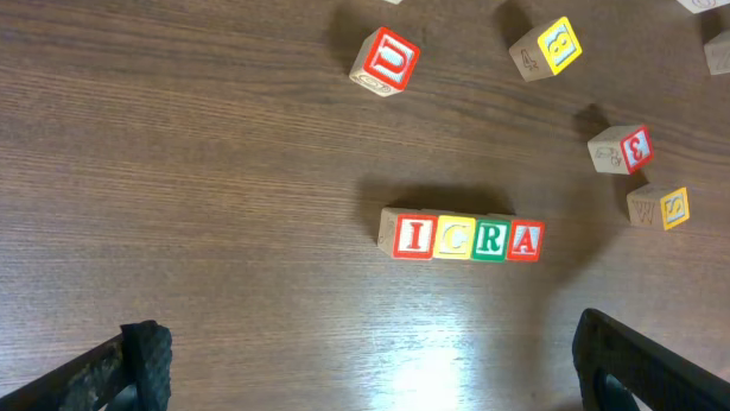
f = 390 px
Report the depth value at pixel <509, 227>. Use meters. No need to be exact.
0.28 meters.
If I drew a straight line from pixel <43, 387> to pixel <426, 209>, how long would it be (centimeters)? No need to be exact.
25 centimeters.
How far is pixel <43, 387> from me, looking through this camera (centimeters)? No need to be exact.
7 centimeters.
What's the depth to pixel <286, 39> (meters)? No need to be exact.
0.25 meters.
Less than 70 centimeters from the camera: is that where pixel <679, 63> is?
Yes.
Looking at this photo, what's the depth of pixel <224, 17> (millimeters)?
233 millimeters.
